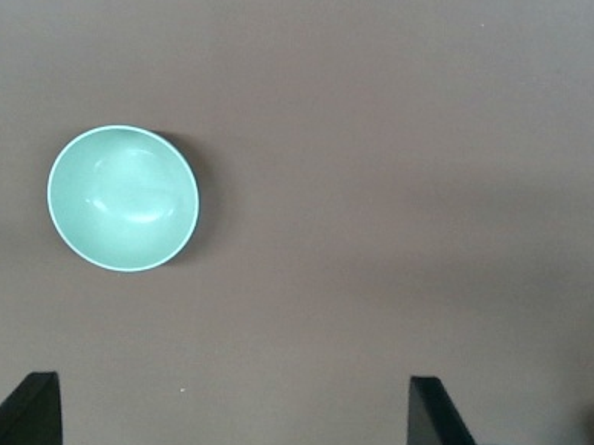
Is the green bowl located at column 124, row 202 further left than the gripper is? Yes.
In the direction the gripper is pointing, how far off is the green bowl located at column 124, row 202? 41.8 cm.
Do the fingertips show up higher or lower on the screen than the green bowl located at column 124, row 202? Lower.
